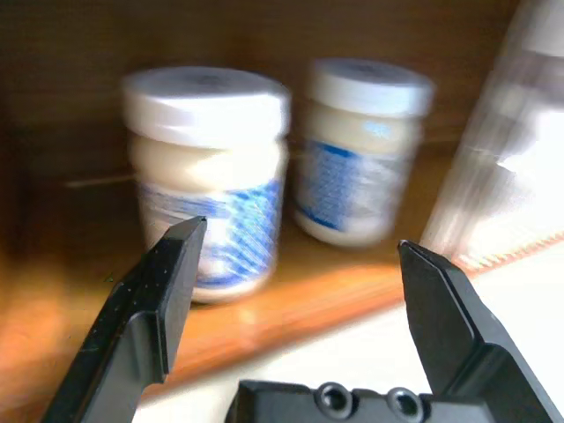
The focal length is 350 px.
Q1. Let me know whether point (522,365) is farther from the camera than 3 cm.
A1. yep

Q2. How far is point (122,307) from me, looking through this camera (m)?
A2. Maybe 0.070 m.

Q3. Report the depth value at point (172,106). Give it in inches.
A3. 4.9 in.

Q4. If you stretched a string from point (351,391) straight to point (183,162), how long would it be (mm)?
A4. Roughly 100 mm in a straight line.

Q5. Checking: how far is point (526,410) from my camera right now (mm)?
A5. About 64 mm.

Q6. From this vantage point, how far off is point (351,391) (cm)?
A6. That's 6.4 cm.

